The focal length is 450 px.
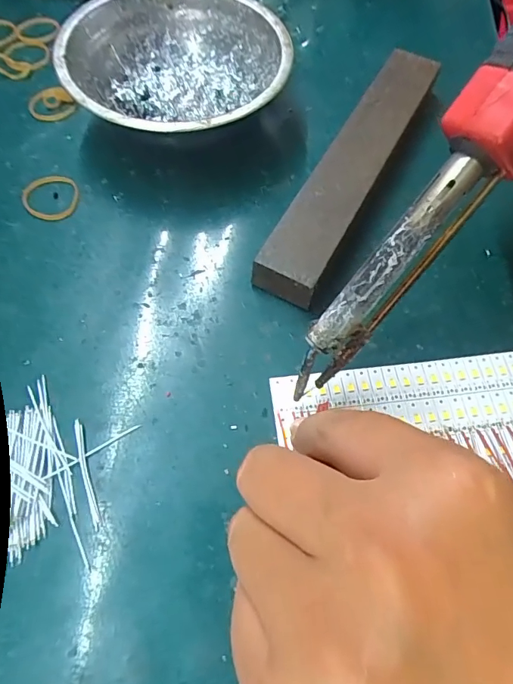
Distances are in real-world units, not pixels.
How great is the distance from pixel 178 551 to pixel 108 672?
43mm

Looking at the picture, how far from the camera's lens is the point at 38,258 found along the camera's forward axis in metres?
0.23

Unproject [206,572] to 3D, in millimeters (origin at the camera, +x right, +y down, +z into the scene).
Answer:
(-19, 87, 168)

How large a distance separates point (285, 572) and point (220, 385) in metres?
0.11

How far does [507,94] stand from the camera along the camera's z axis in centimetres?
13.7

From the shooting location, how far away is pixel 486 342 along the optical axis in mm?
214

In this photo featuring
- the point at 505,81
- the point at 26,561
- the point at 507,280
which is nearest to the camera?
the point at 505,81

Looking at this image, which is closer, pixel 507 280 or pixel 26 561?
pixel 26 561

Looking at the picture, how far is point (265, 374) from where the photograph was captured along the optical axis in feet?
0.67

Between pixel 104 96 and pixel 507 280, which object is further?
pixel 104 96

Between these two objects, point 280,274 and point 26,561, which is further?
point 280,274

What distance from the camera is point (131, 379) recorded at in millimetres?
202

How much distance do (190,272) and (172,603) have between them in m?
0.15

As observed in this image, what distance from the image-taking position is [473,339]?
0.706ft

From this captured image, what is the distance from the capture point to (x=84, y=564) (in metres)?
0.17

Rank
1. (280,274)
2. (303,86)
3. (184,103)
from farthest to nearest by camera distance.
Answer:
(303,86) → (184,103) → (280,274)

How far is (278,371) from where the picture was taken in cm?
20.6

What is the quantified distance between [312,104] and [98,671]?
0.31 meters

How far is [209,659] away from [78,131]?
10.93 inches

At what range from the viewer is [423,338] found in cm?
21.5

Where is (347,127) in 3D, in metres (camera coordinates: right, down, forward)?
(0.051, -0.120, 0.249)

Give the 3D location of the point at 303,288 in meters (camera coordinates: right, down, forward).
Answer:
(0.022, -0.025, 0.206)

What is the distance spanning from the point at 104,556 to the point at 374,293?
14.2 cm
